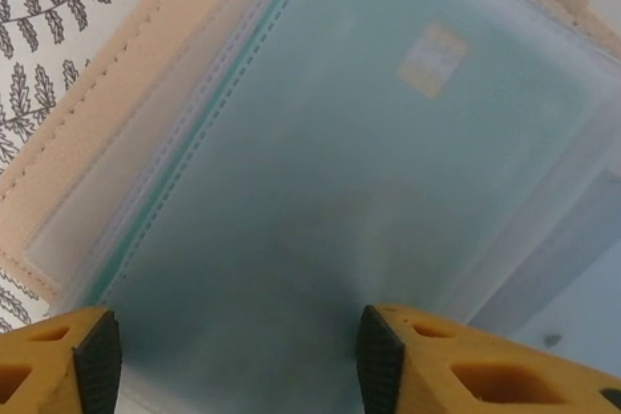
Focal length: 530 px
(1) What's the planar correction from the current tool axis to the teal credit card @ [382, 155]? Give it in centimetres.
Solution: right by 2.5 cm, then up by 2.9 cm
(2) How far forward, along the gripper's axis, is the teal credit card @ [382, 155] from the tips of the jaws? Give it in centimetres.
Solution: 1.3 cm
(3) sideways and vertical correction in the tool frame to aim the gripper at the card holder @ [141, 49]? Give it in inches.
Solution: left by 0.7 in, then up by 1.7 in
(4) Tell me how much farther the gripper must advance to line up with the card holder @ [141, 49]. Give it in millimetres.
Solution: 27 mm
